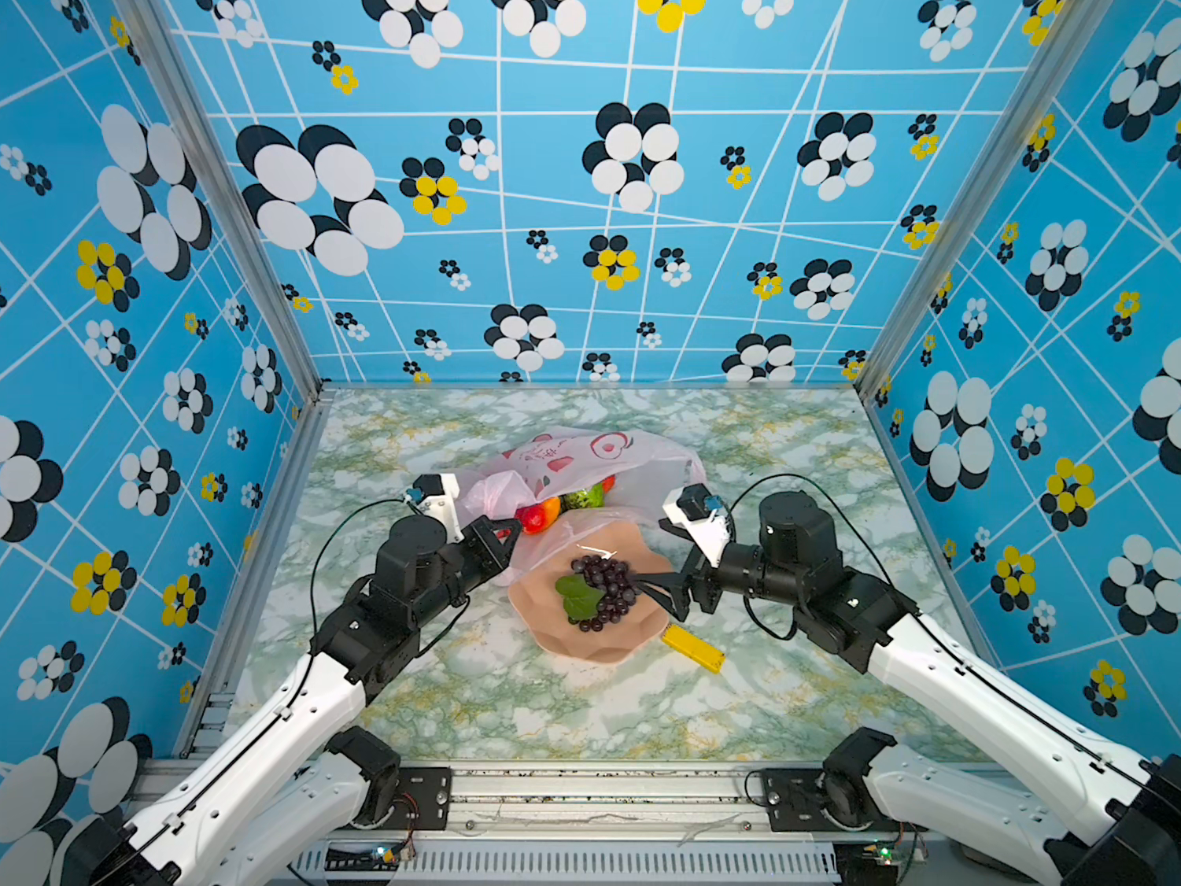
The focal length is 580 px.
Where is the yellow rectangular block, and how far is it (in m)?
(702, 652), 0.868 m
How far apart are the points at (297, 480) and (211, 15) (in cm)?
72.4
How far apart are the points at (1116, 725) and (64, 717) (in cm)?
125.5
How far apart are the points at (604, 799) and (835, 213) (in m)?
0.967
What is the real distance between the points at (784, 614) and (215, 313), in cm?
103.8
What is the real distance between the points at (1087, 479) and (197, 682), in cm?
129.9
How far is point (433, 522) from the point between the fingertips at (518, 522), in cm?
18.5
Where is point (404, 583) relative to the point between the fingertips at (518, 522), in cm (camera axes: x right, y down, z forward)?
-9.6, 2.7, -20.7
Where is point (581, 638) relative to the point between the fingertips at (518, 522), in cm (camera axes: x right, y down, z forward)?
8.8, 18.9, 10.6
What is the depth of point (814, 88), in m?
0.833
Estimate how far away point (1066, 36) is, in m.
0.747
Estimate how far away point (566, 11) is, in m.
0.764
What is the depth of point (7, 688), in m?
0.601
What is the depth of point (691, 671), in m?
0.857
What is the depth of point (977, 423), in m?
0.947
